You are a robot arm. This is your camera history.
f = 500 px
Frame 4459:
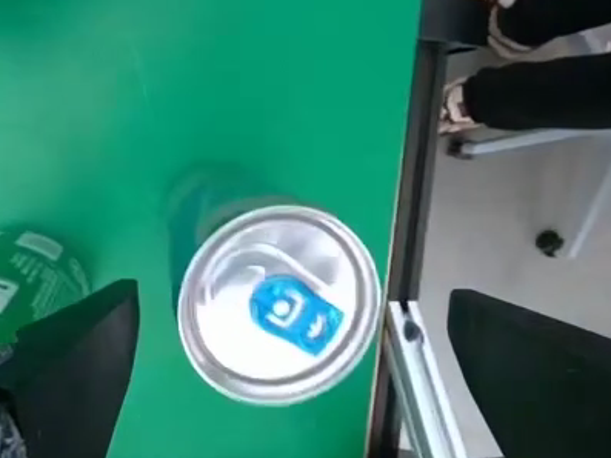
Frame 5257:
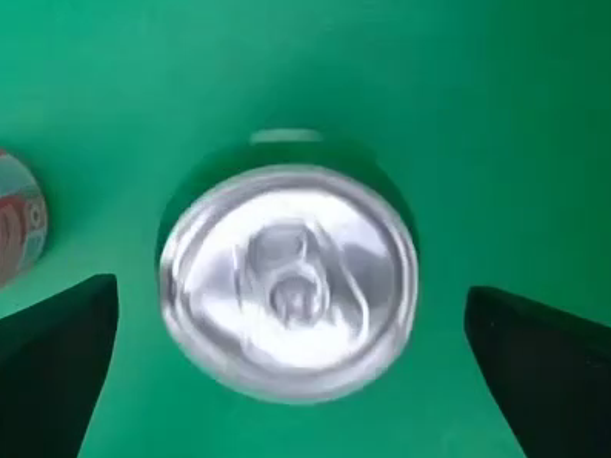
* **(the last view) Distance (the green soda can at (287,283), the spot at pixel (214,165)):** 5.0 inches
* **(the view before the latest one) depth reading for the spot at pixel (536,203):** 49.1 inches
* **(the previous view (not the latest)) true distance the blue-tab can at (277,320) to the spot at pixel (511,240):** 49.0 inches
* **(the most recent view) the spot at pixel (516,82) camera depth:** 8.7 inches
